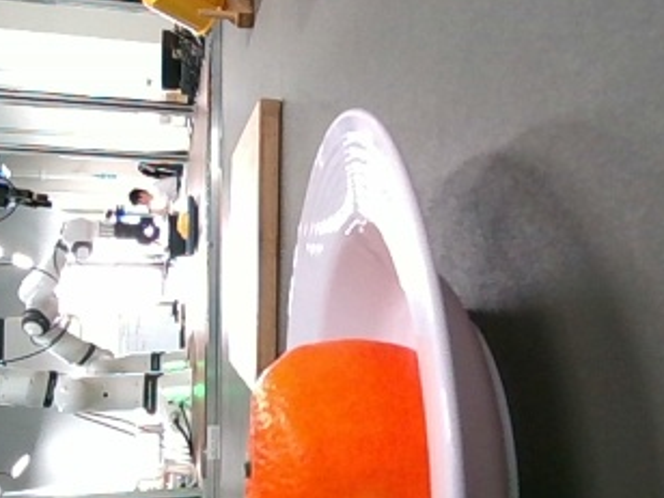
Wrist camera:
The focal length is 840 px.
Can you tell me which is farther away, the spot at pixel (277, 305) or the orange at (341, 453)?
The spot at pixel (277, 305).
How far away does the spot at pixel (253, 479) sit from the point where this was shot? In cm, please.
21.2 centimeters.
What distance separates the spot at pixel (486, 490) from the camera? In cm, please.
16.5 centimeters.
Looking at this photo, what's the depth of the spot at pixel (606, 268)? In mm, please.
162 millimeters.
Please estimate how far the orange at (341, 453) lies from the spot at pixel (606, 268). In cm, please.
7.5 centimeters.
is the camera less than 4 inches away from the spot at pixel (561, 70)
No.
